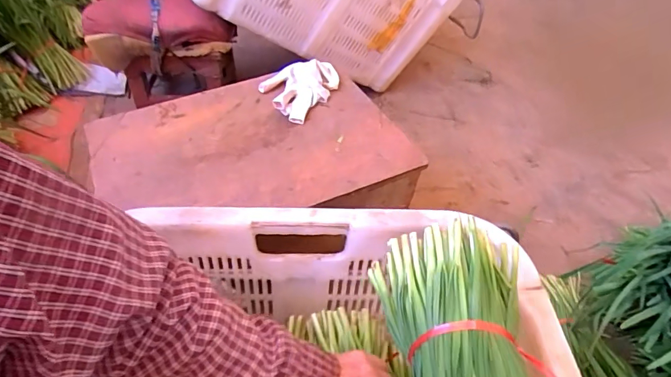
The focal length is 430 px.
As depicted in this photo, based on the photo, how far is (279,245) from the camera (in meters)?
0.491

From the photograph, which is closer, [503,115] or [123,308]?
[123,308]

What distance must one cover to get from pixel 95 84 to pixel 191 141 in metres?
0.669

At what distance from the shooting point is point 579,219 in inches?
37.22

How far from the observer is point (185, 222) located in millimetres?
451

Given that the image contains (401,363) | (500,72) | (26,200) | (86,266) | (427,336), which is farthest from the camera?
(500,72)

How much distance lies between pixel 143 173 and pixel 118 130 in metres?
0.103

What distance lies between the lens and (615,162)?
1.071 meters

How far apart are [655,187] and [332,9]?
2.857ft

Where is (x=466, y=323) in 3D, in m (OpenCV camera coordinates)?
(0.095, 0.098, 0.312)

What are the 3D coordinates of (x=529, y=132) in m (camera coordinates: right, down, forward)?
(0.498, -0.144, 1.103)

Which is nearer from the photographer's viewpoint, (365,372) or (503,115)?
(365,372)

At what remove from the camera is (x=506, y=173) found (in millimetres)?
1041

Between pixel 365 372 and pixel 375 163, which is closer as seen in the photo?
pixel 365 372

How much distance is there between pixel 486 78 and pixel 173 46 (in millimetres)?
882

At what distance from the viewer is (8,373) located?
0.277 metres

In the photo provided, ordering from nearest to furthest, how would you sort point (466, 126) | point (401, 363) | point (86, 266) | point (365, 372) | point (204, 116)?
point (86, 266), point (365, 372), point (401, 363), point (204, 116), point (466, 126)

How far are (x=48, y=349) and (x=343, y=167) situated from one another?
44.1 cm

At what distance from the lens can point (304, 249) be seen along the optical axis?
0.498 meters

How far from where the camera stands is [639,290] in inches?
23.68

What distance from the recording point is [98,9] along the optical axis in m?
0.909

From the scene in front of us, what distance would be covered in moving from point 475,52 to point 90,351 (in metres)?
1.522

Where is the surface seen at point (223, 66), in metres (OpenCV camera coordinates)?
(-0.266, -0.289, 1.015)
